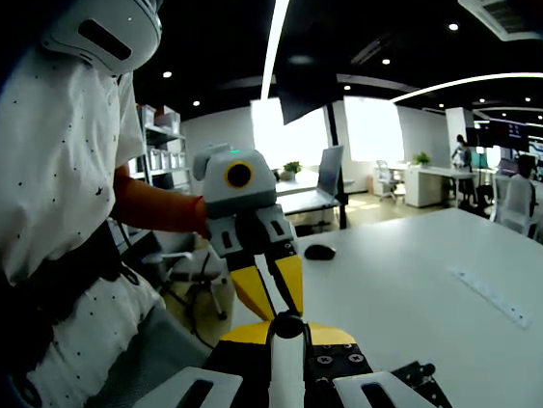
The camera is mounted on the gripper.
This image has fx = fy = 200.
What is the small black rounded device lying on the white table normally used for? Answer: moving a computer's pointer
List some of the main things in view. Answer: person, grippers, table, mouse, chairs, shelves, plants
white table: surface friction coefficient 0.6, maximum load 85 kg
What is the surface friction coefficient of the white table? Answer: 0.6
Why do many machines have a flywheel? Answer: A flywheel stores rotational energy and helps keep the machine's speed steady.
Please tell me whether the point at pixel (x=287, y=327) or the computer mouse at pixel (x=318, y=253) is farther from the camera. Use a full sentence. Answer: From the camera's viewpoint, the farther of the point at pixel (x=287, y=327) and the computer mouse at pixel (x=318, y=253) is the computer mouse.
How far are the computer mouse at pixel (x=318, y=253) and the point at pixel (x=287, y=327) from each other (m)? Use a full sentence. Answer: Taking depth into account, the computer mouse at pixel (x=318, y=253) and the point at pixel (x=287, y=327) are 0.529 metres apart.
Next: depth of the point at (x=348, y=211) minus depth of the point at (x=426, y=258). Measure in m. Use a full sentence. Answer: The point at (x=348, y=211) sits deeper in the scene than the point at (x=426, y=258), by 2.994 metres.
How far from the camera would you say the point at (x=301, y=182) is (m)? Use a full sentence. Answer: The point at (x=301, y=182) appears at a camera distance of 2.802 metres.
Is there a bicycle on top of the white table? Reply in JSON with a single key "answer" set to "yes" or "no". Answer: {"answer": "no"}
